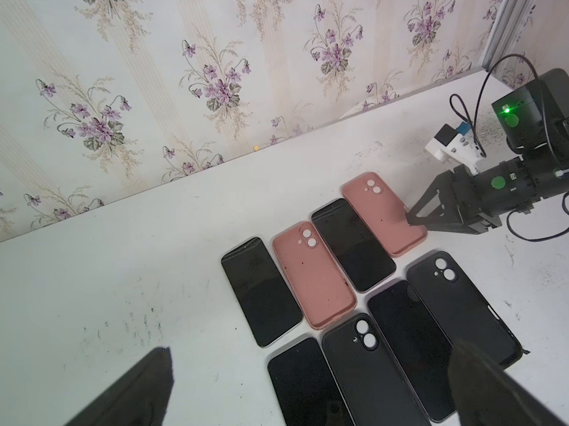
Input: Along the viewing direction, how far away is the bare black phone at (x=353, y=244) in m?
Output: 0.45
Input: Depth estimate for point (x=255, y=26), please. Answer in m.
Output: 0.48
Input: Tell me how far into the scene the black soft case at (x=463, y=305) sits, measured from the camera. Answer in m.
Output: 0.37
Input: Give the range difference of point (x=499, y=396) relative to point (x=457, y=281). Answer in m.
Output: -0.32
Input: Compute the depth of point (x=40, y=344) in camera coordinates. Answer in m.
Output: 0.45
